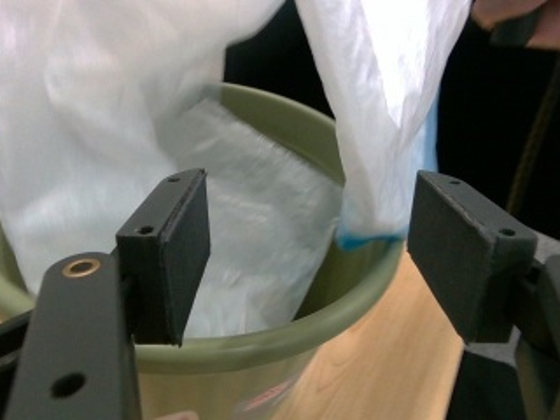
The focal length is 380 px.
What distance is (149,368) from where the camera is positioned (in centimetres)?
11.5

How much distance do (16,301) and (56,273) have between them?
0.250 ft

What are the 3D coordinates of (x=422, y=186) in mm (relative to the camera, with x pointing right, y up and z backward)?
(39, 7, -103)

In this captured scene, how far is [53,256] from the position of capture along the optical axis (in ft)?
0.546

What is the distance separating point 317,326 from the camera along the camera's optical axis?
0.454 ft

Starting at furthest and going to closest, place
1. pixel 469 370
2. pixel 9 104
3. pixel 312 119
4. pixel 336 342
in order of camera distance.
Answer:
pixel 469 370
pixel 336 342
pixel 312 119
pixel 9 104

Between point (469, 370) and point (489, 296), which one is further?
point (469, 370)

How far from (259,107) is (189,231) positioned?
0.209 metres

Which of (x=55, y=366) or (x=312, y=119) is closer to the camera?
(x=55, y=366)

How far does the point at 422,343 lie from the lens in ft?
1.214

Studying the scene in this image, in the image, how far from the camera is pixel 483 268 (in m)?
0.077

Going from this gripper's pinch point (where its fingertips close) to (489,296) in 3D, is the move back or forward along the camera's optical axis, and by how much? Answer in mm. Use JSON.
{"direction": "back", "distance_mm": 30}

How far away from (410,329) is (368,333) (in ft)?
0.153

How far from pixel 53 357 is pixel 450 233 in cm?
8.2

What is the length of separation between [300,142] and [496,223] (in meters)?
0.212

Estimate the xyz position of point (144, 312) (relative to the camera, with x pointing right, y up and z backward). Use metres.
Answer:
(-0.028, -0.021, -0.080)

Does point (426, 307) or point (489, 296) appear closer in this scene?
point (489, 296)

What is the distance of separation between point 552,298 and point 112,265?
0.264 feet

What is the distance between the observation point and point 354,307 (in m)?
0.148

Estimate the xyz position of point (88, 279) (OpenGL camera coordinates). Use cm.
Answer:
(-3.5, -1.3, -7.0)

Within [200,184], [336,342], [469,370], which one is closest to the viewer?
[200,184]

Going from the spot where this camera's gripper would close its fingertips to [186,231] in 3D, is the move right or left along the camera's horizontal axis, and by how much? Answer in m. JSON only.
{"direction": "left", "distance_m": 0.029}

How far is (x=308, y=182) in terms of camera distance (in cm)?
24.1

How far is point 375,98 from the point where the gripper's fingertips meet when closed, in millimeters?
57

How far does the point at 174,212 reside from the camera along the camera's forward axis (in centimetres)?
8.6

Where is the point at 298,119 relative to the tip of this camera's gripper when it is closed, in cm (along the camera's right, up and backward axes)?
(0.7, 6.1, -17.1)

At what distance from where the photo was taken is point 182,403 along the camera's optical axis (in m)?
0.165
